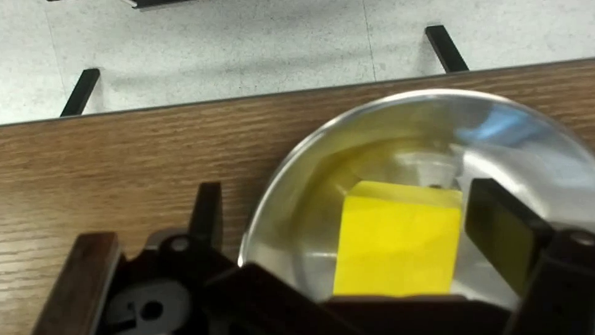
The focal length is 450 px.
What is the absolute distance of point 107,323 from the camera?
0.307ft

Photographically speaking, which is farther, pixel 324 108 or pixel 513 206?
pixel 324 108

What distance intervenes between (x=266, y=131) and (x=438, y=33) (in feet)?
2.437

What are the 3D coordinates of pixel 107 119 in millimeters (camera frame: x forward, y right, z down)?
(180, -78, -20)

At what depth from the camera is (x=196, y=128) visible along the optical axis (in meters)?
0.180

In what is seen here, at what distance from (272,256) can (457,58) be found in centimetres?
69.0

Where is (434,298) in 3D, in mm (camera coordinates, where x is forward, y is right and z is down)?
(101, 29, 28)

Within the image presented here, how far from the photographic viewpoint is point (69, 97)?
34.35 inches

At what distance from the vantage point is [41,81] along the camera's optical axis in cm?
86.5

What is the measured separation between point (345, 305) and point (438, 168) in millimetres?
99

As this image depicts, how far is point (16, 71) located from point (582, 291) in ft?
3.309

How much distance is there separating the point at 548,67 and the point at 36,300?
0.231 m

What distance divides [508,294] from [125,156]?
16.4 centimetres

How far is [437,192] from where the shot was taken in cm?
17.1

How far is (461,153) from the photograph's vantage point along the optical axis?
0.179 m

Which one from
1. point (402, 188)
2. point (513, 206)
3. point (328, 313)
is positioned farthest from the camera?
point (402, 188)

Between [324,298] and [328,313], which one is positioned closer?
[328,313]

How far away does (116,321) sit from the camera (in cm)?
10.5

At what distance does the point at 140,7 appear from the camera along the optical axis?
0.818 m

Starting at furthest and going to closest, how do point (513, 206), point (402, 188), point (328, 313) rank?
point (402, 188), point (513, 206), point (328, 313)

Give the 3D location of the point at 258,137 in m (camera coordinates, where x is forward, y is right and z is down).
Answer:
(0.180, -0.016, -0.012)

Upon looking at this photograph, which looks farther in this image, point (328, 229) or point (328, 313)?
point (328, 229)

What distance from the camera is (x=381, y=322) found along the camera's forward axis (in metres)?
0.092
